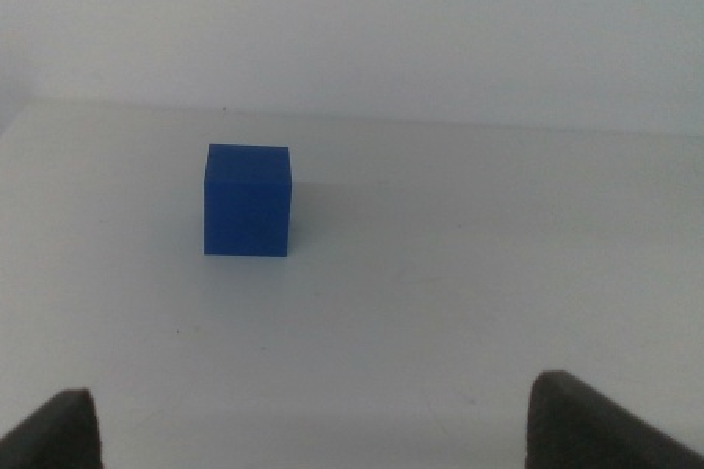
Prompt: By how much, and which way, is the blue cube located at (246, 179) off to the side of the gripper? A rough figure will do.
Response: Compared with the fingertips, the blue cube located at (246, 179) sits off to the side by 3 centimetres to the left.

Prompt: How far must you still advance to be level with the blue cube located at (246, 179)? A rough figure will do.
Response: Counting only the direction the gripper points, the blue cube located at (246, 179) is ahead of the jaw tips by 30 centimetres.

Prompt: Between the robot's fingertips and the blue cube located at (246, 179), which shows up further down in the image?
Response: The robot's fingertips are further down in the image.

